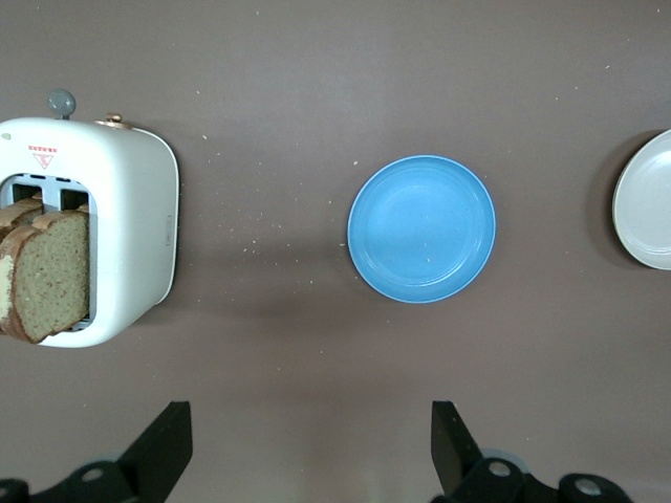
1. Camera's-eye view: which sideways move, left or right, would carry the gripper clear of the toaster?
right
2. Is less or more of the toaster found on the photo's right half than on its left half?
less
